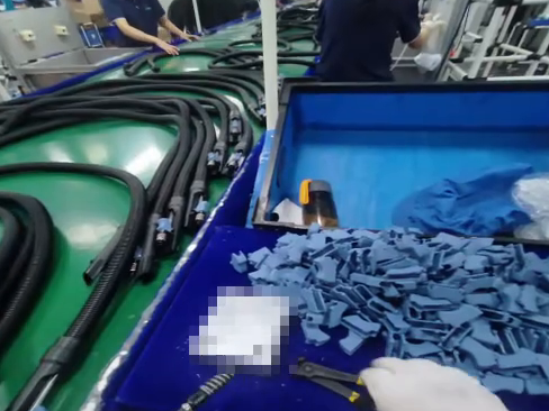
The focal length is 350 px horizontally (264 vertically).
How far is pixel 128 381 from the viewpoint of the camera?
1.150 feet

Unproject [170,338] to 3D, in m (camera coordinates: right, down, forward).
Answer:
(-0.129, 0.215, 0.397)

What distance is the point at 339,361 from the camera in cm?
37.2

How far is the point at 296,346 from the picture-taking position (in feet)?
1.269

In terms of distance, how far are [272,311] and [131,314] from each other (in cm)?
25.8

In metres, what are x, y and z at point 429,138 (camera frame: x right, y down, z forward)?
(0.348, -0.193, 0.886)

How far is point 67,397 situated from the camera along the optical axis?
0.388 m

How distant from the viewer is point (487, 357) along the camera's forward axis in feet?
1.132

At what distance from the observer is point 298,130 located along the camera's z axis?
0.888 m

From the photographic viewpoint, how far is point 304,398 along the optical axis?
32.3 centimetres

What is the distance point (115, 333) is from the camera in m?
0.472

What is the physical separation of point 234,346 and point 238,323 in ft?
0.112

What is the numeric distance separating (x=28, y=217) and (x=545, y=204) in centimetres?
101.8

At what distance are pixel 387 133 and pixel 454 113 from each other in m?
0.138

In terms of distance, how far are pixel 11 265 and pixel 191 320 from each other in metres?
0.413

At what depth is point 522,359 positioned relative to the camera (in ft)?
1.132

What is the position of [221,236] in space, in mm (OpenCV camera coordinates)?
(-93, 71, 596)
